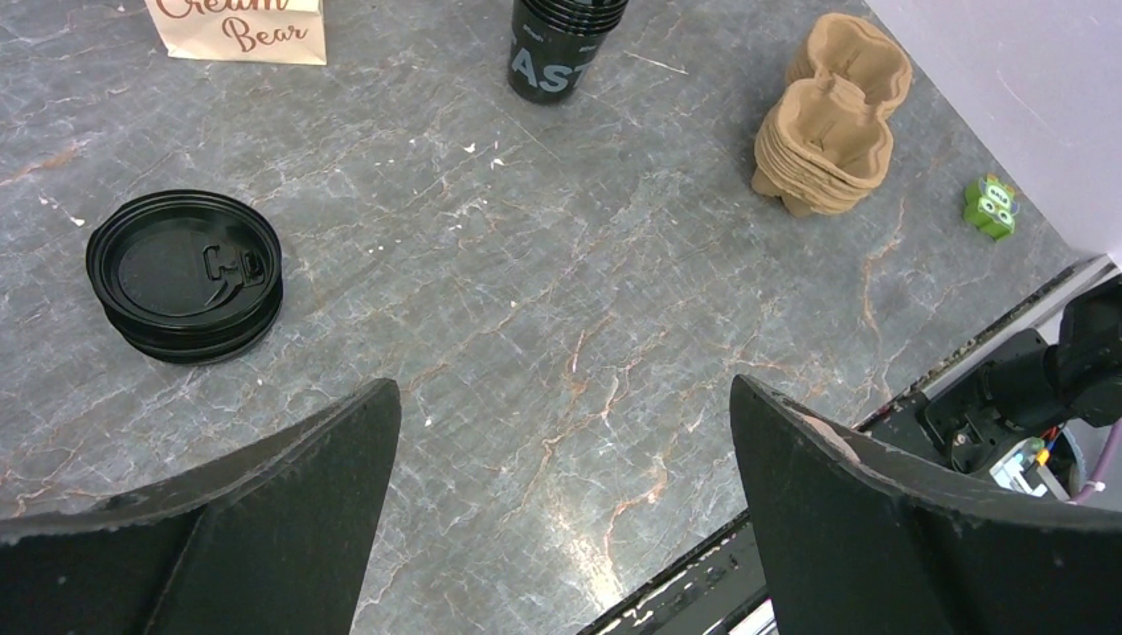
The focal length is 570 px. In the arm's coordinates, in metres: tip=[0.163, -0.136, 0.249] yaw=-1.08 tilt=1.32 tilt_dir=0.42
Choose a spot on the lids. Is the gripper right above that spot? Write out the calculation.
Lids: pixel (185, 274)
Going straight down, the gripper lands at: (462, 504)
Gap right in the image ≈ -0.170 m
Gap up in the image ≈ 0.116 m
Image right, in the arm's axes = (cos(yaw), sin(yaw)) = (cos(-1.08), sin(-1.08)) = (0.471, -0.882)
Image up, in the arm's axes = (-sin(yaw), cos(yaw)) = (0.882, 0.471)
Move = gap right × image right + gap up × image up = -0.170 × (0.471, -0.882) + 0.116 × (0.882, 0.471) = (0.022, 0.205) m
New position = tip + move = (0.163, -0.136) + (0.022, 0.205) = (0.185, 0.069) m
Length of the move = √(0.022² + 0.205²) = 0.206 m
Lined up (within 0.02 m)? 0.206 ≥ 0.02, so no
